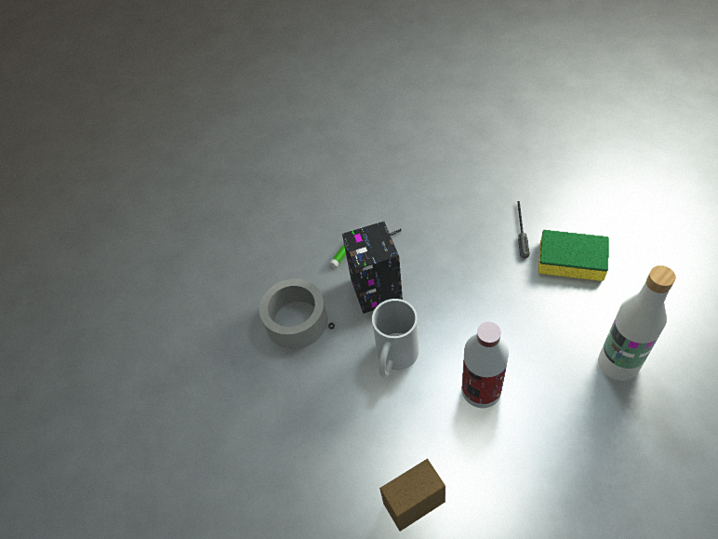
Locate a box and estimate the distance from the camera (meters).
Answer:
(413,494), 0.821 meters

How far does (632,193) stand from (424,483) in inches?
25.89

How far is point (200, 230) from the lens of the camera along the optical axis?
1.203 m

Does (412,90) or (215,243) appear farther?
(412,90)

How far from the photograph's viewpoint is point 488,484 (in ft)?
2.930

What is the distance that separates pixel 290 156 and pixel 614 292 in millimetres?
650

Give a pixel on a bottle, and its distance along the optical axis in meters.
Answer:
(637, 327), 0.844 meters

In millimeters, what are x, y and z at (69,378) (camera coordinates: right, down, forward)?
(-468, 176, 1051)

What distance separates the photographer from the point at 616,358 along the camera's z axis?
0.920 m

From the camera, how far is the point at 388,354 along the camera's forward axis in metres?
0.967

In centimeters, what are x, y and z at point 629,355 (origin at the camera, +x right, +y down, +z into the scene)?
(37.0, 11.7, 89.6)

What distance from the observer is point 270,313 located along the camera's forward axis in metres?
1.050

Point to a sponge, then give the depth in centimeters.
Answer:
(574, 255), 105.1 centimeters

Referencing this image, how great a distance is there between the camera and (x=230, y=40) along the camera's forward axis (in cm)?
152.8

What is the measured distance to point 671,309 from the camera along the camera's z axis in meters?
1.017

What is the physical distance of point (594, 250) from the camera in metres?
1.053

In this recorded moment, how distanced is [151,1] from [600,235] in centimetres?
126.2

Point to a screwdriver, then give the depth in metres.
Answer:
(523, 238), 1.103 metres

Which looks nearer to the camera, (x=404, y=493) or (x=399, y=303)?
(x=404, y=493)

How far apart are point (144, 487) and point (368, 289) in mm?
436
